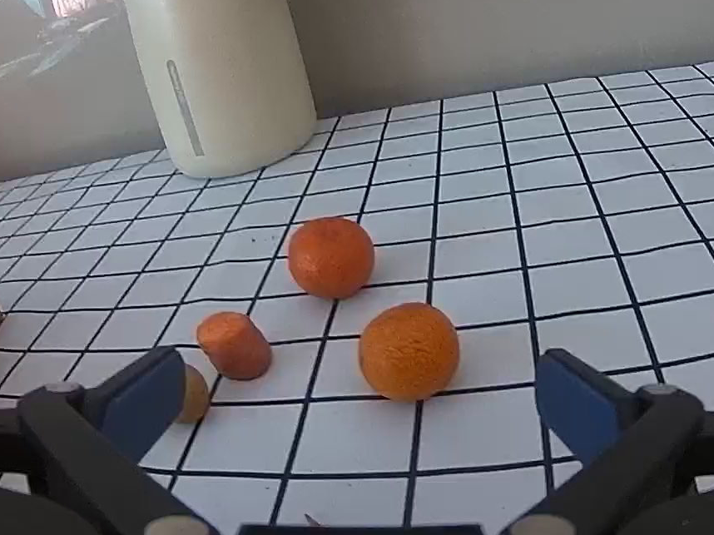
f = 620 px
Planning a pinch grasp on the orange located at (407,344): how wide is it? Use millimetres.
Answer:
37 millimetres
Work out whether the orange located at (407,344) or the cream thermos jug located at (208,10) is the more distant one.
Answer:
the cream thermos jug
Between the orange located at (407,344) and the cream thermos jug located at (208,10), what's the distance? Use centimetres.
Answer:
32.1 centimetres
